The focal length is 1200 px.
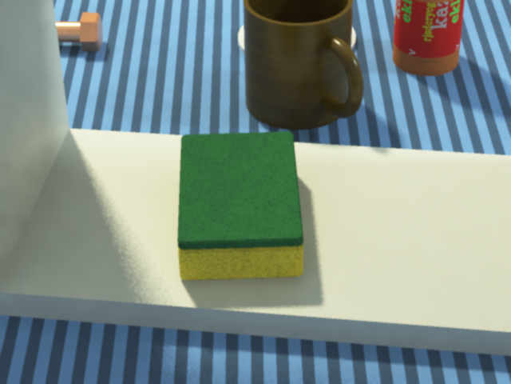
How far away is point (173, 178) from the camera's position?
2.434 feet

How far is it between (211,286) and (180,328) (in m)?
0.028

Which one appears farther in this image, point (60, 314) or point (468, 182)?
point (468, 182)

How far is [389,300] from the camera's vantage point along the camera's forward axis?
2.128 feet

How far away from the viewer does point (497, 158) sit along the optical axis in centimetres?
75.3

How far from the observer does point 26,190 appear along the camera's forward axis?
27.78 inches

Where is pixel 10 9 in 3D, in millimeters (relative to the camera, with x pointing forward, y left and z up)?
(656, 134, 100)

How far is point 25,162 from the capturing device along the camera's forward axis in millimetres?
700

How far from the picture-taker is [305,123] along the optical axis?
810 mm

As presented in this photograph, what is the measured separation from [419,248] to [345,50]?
0.148 m

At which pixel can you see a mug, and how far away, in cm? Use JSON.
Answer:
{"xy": [300, 62], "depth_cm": 78.2}

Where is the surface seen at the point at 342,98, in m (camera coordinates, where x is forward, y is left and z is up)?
(0.816, -0.059, 0.064)

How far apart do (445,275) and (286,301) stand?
91 millimetres

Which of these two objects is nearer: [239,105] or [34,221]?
[34,221]

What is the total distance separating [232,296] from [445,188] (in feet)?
0.525

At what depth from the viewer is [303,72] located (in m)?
0.786

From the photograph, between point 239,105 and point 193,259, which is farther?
point 239,105

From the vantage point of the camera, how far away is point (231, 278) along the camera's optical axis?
66.2 centimetres
